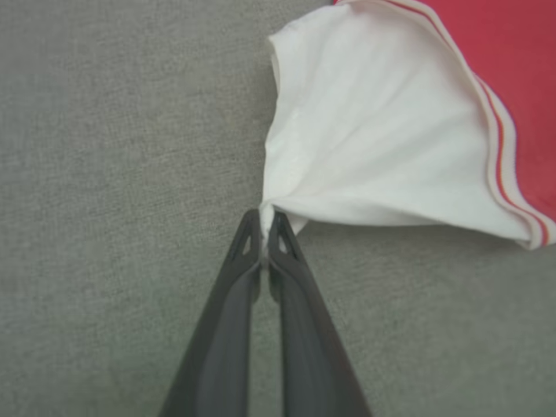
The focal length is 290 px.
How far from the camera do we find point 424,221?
0.444 feet

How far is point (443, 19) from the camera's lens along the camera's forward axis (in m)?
0.165

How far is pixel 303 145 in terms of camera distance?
0.433ft

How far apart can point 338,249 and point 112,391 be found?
0.382 feet

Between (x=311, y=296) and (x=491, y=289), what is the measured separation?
11.8 cm

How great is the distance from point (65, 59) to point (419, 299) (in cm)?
22.5

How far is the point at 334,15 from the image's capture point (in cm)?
14.9

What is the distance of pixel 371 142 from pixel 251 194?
2.39 inches

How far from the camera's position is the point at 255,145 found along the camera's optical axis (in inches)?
5.54

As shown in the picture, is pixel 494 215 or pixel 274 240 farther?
pixel 494 215

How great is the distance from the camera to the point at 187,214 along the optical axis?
0.130 m

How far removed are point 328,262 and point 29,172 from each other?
0.153m

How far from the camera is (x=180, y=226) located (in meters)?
0.129

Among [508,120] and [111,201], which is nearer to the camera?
[111,201]

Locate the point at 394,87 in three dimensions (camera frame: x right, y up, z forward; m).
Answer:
(0.058, 0.061, 0.144)

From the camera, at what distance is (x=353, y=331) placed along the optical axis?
13.1cm

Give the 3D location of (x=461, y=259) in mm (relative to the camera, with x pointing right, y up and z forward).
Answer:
(88, -24, 143)

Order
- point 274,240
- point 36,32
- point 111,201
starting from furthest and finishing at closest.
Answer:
point 36,32 > point 111,201 > point 274,240

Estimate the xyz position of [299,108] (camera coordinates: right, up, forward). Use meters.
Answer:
(0.010, 0.048, 0.135)

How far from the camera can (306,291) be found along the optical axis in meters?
0.073

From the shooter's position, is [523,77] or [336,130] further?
[523,77]

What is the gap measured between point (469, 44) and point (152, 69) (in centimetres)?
17.9

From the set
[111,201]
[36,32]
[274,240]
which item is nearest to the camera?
[274,240]
